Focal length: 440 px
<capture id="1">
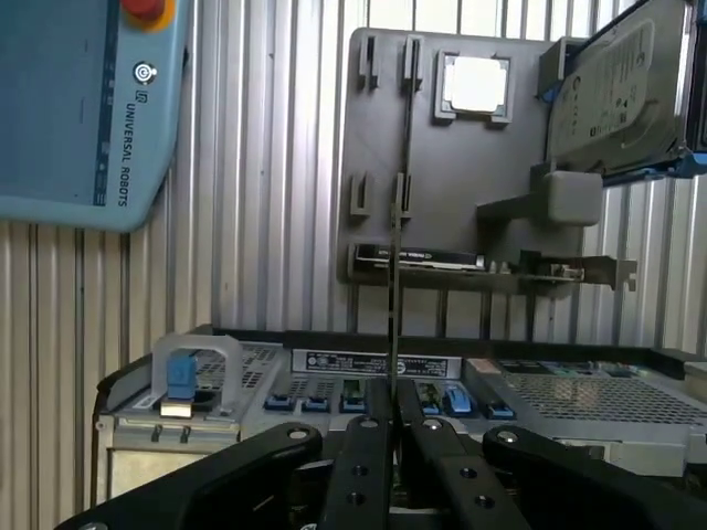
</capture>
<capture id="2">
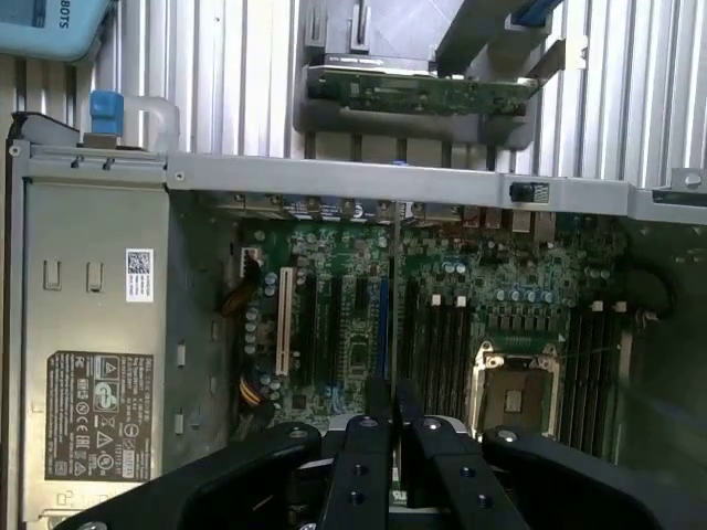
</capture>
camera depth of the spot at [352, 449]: 95 mm
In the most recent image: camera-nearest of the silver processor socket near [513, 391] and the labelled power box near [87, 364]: the labelled power box
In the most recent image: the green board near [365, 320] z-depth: 362 mm
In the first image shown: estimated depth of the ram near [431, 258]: 301 mm
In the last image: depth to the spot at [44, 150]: 199 mm
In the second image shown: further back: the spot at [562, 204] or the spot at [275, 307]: the spot at [275, 307]
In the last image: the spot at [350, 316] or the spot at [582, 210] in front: the spot at [582, 210]
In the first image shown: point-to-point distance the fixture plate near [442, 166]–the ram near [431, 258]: 107 mm
